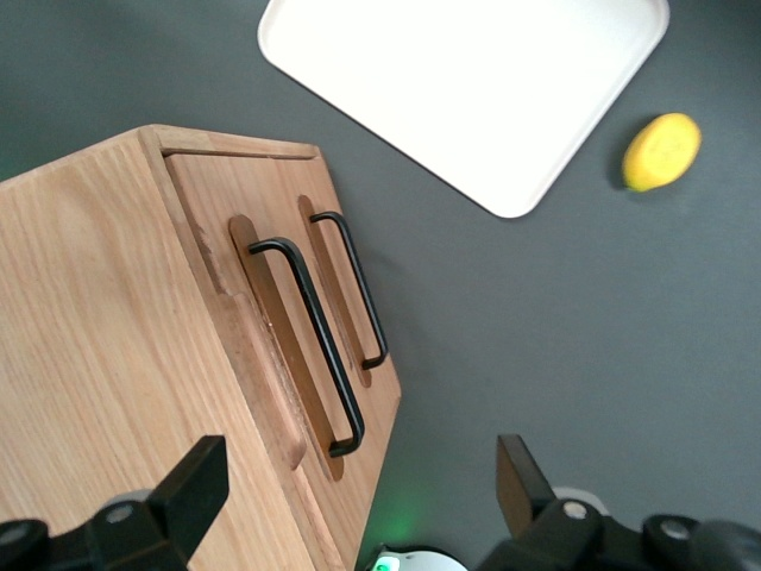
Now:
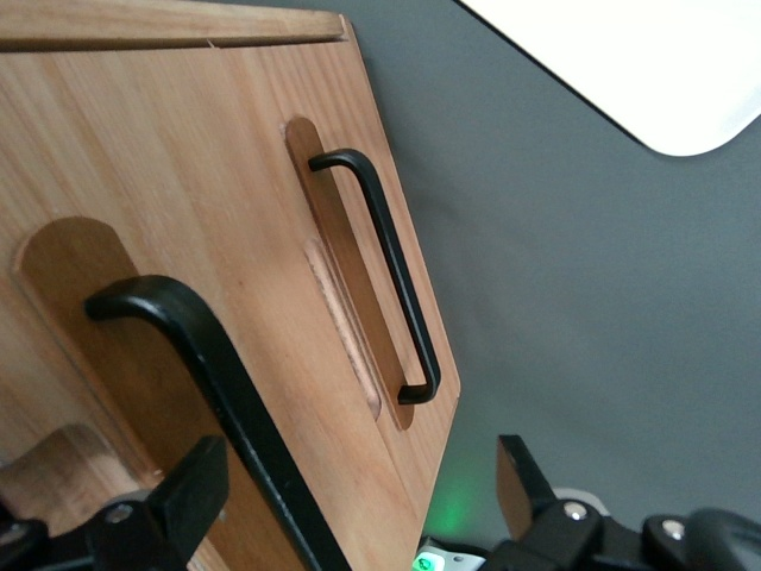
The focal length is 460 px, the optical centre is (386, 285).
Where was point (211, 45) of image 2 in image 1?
[269, 157]
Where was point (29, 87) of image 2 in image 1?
[227, 167]
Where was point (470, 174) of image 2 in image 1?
[396, 236]
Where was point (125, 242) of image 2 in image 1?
[253, 229]
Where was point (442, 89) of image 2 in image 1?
[377, 187]
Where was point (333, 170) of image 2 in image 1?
[321, 224]
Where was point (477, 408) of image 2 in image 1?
[414, 407]
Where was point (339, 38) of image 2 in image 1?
[316, 158]
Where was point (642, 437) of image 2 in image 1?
[527, 410]
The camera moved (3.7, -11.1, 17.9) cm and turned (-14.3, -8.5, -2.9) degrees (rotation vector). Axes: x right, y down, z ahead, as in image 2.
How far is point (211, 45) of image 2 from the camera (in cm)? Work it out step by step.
In image 1: (269, 157)
Lens distortion: small
Without the rotation = (269, 157) rotated by (14.3, 8.5, 2.9) degrees = (341, 22)
Disparity in x = 341 − 211 = 130 px
Pixels from centre = 341 − 386 = -45 px
Depth = (focal length × move right − pixels from centre × move ahead) / disparity = (460 × 3.7 − (-45) × 17.9) / 130 = (1702 − (-805.5)) / 130 = 2507.5 / 130 = 19.3 cm
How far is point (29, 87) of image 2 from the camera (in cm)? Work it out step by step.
In image 1: (227, 167)
Lens distortion: small
Without the rotation = (227, 167) rotated by (14.3, 8.5, 2.9) degrees = (298, 34)
Disparity in x = 298 − 29 = 269 px
Pixels from centre = 298 − 386 = -88 px
Depth = (focal length × move right − pixels from centre × move ahead) / disparity = (460 × 3.7 − (-88) × 17.9) / 269 = (1702 − (-1575.2)) / 269 = 3277.2 / 269 = 12.2 cm
